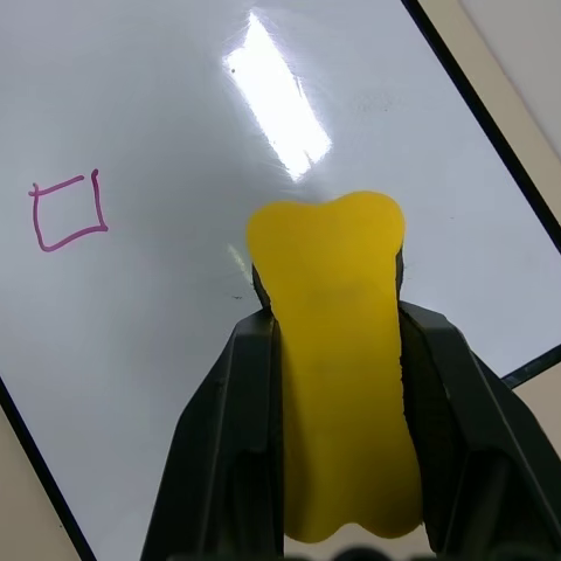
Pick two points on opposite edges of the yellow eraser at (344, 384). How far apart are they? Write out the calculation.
Physical size ≈ 5.7 cm
Edge pixels: (322, 205), (362, 526)
Size in pixels = √((362 − 322)² + (526 − 205)²) = 323 px
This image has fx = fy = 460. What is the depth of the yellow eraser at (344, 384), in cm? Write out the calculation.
Depth = focal length × physical size / size in pixels = 460 × 5.7 / 323 = 8.1 cm
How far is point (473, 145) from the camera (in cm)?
15.7
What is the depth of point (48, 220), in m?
0.161
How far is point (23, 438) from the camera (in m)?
0.162
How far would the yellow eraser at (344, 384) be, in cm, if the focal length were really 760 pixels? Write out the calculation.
Depth = focal length × physical size / size in pixels = 760 × 5.7 / 323 = 13.4 cm
